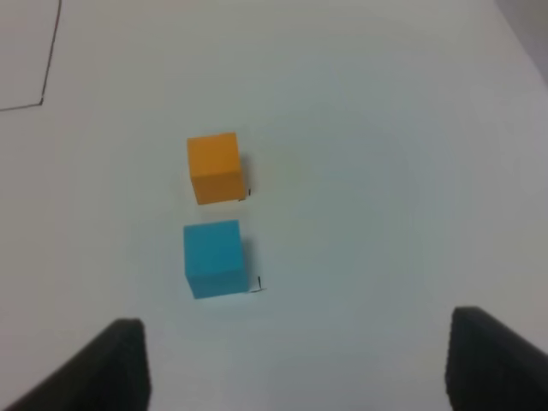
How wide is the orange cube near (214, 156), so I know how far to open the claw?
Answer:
0.039 m
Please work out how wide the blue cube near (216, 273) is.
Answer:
0.041 m
